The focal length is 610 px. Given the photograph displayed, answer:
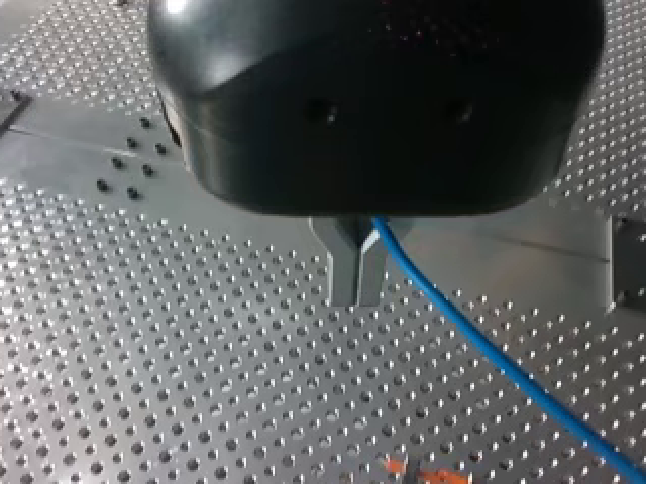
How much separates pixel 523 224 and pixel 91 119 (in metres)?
0.428

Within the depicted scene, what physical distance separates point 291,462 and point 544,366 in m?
0.200

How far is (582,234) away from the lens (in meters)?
0.540

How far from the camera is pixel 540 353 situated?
0.465 m

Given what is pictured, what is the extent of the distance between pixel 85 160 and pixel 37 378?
0.226m

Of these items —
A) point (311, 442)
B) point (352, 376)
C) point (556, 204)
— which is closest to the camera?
point (311, 442)

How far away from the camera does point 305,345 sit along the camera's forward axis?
0.463 m

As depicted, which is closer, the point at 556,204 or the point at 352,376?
the point at 352,376

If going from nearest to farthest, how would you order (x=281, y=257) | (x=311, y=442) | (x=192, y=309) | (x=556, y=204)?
(x=311, y=442), (x=192, y=309), (x=281, y=257), (x=556, y=204)

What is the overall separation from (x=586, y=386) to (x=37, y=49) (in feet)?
2.118

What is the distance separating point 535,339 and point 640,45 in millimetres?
437

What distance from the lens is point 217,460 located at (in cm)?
40.6

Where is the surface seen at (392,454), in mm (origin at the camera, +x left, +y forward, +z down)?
(-47, 412, 144)

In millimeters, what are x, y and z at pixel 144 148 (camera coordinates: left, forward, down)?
(172, 591, -90)

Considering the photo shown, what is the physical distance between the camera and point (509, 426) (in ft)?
1.403

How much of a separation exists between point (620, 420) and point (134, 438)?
13.33 inches

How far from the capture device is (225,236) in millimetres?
528

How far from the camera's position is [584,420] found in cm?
43.1

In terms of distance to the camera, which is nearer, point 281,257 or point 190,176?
point 281,257

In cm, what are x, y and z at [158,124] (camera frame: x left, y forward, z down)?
(16.4, 61.4, -11.8)

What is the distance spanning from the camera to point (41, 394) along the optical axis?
0.432 meters

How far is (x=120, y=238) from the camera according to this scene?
0.522 metres

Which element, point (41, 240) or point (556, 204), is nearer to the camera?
point (41, 240)
